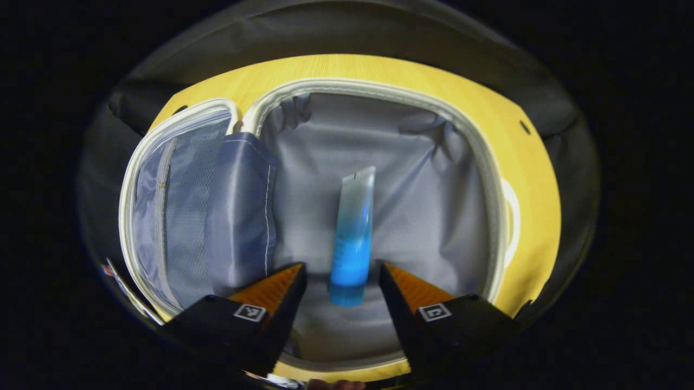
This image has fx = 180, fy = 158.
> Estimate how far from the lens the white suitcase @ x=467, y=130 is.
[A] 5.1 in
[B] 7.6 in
A
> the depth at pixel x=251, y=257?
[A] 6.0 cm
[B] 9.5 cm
B
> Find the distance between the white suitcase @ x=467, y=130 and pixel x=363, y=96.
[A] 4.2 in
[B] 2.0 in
A
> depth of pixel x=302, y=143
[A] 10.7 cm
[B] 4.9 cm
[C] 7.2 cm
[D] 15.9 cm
D
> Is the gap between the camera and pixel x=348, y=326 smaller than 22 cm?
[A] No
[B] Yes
B
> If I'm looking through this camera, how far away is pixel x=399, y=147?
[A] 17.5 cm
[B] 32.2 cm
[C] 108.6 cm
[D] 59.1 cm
A
